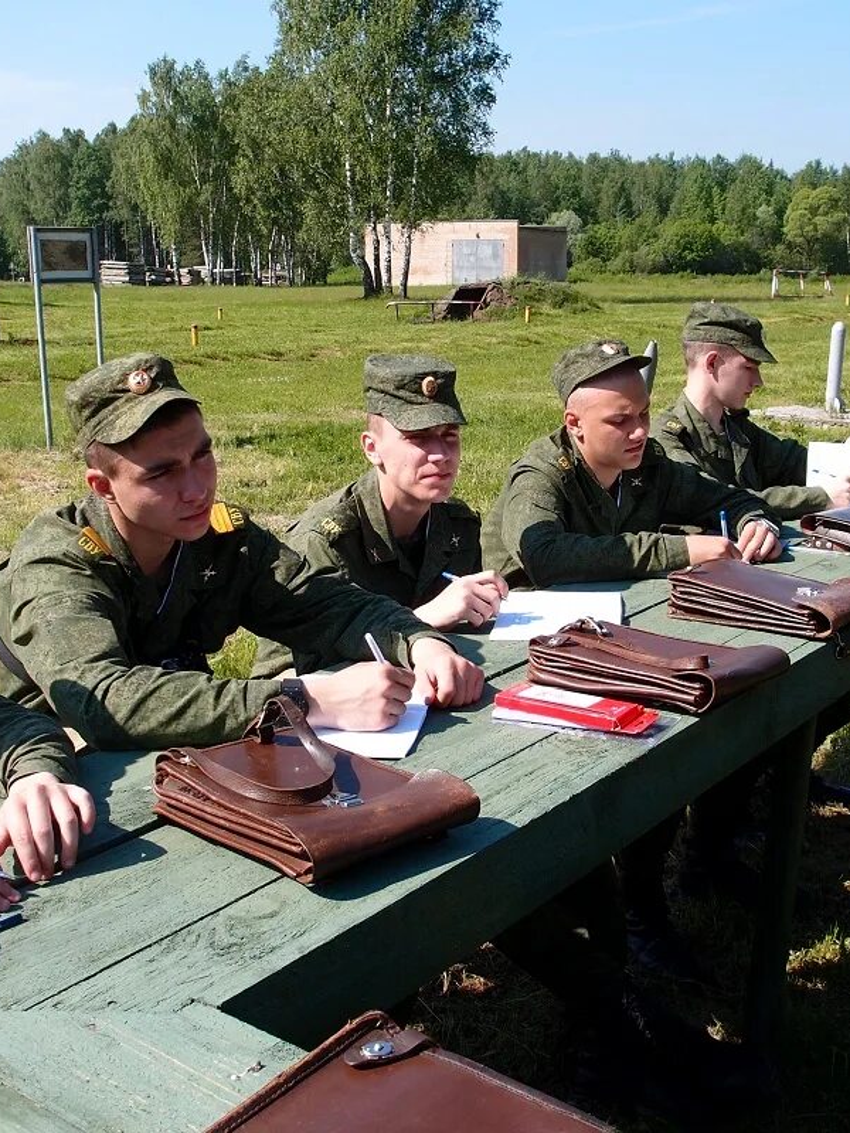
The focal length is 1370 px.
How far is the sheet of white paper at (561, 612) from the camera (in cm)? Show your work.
Edge pixels: (495, 618), (624, 610)
Real span ≈ 29.5 cm
Span in the image = √((624 − 495)² + (618 − 610)²) = 129 px
Depth = focal length × real span / span in the image = 1370 × 29.5 / 129 = 313.3 cm
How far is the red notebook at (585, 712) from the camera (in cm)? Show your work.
Edge pixels: (494, 698), (656, 722)
Real span ≈ 27.9 cm
Span in the image = √((656 − 494)² + (722 − 698)²) = 164 px
Depth = focal length × real span / span in the image = 1370 × 27.9 / 164 = 233.1 cm
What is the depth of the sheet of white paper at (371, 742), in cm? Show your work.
Edge pixels: (323, 741), (427, 705)
Real span ≈ 17.7 cm
Span in the image = √((427 − 323)² + (741 − 705)²) = 110 px
Depth = focal length × real span / span in the image = 1370 × 17.7 / 110 = 220.4 cm
